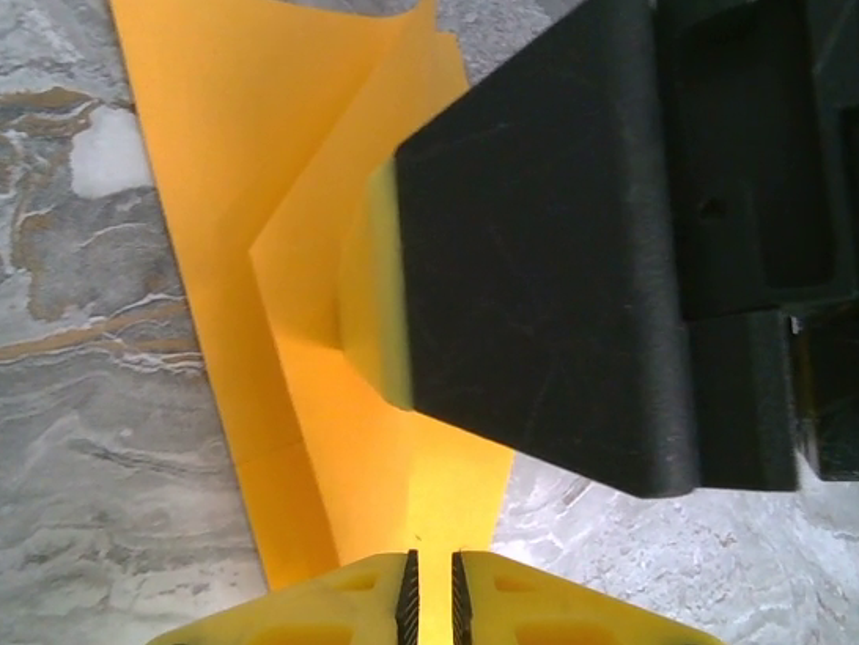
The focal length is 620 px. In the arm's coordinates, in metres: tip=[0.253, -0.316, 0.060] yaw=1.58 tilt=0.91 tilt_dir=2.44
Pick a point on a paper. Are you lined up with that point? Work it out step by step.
Paper: pixel (232, 180)
Where the gripper would land if lowered vertically: (300, 557)
Gap right in the picture ≈ -0.019 m
Gap up in the picture ≈ 0.076 m
Picture right, in the arm's axes = (cos(yaw), sin(yaw)) = (cos(1.58), sin(1.58)) = (-0.009, 1.000)
Picture up, in the arm's axes = (-sin(yaw), cos(yaw)) = (-1.000, -0.009)
Move = gap right * picture right + gap up * picture up = -0.019 * (-0.009, 1.000) + 0.076 * (-1.000, -0.009) = (-0.076, -0.020) m
New position = tip + move = (0.253, -0.316) + (-0.076, -0.020) = (0.177, -0.336) m
Distance to move = sqrt((-0.076)^2 + (-0.020)^2) = 0.079 m
Lined up (within 0.02 m)? 0.079 >= 0.02, so no
